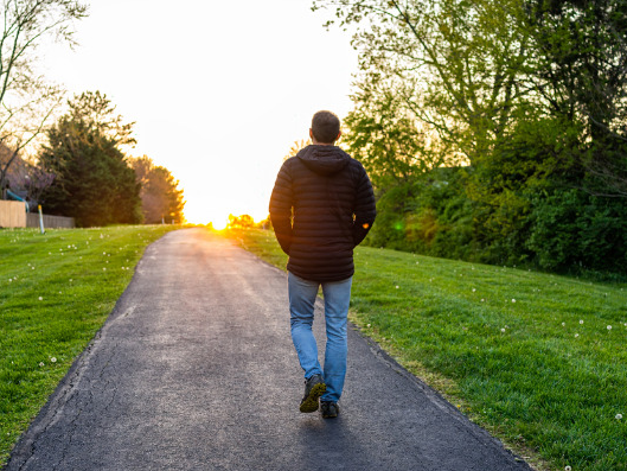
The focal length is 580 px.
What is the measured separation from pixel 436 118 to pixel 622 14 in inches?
267

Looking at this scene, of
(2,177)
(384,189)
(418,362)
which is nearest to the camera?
(418,362)

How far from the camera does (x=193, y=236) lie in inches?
916

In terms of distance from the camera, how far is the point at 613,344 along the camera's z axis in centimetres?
716

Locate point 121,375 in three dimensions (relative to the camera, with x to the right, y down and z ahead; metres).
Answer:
(-1.79, 1.30, 5.35)

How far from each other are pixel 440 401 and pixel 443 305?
3969 mm

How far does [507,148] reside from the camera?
19454 millimetres

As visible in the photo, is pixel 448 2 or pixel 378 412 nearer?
pixel 378 412

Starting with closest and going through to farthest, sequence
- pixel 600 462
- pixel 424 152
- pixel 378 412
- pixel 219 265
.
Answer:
pixel 600 462 → pixel 378 412 → pixel 219 265 → pixel 424 152

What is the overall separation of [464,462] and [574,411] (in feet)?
4.51

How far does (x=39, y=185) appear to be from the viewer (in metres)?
48.5

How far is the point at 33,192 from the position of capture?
5317cm

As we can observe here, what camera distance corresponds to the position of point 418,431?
4.26 metres

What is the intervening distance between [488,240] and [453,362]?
17.4 m

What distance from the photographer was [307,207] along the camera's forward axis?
4394 millimetres

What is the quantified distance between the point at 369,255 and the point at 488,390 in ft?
42.0

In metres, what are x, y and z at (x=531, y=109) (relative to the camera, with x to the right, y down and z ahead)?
(6.74, -3.91, 18.30)

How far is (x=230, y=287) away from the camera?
409 inches

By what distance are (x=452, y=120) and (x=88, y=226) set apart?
1494 inches

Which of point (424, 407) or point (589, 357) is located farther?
point (589, 357)

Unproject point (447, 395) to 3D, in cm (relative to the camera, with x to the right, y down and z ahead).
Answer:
(114, 137, 508)

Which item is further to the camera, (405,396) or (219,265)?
(219,265)

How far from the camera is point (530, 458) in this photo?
3.88 metres
